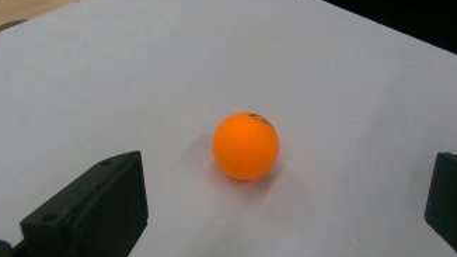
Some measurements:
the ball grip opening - 3.8 cm
